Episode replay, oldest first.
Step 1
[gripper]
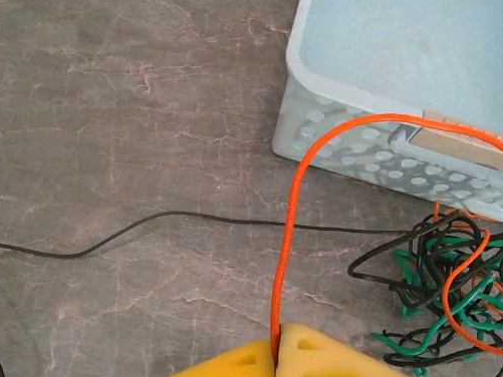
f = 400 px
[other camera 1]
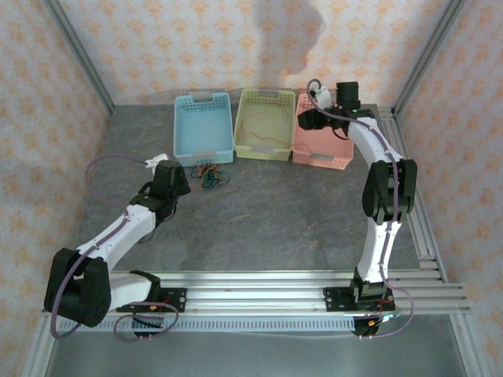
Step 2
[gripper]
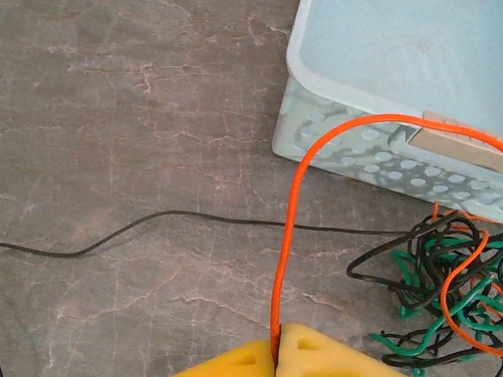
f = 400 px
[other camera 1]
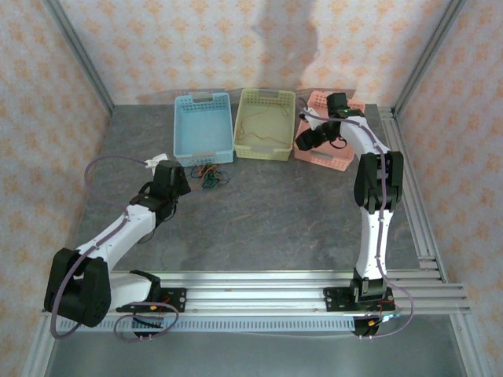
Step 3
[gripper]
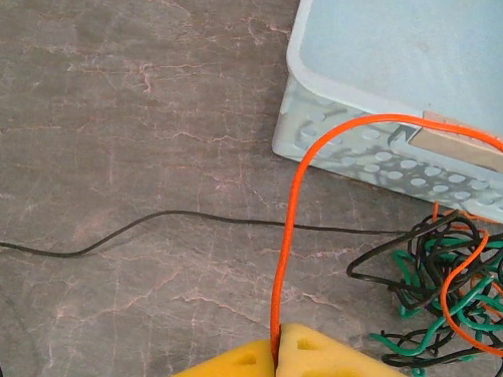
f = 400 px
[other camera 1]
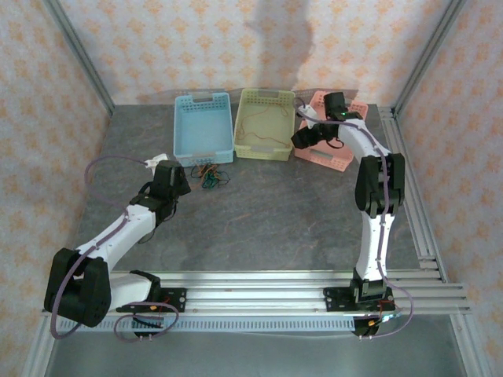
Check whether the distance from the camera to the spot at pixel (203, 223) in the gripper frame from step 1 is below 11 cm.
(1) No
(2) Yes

1

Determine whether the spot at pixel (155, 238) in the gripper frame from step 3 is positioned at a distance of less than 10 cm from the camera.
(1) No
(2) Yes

1

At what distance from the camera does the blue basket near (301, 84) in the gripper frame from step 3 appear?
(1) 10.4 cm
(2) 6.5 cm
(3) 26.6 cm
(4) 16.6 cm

4

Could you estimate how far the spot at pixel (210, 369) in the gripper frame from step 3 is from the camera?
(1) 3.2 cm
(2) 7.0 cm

2

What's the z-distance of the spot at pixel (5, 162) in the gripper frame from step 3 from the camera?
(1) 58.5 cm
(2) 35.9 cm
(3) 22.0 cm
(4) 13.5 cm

3

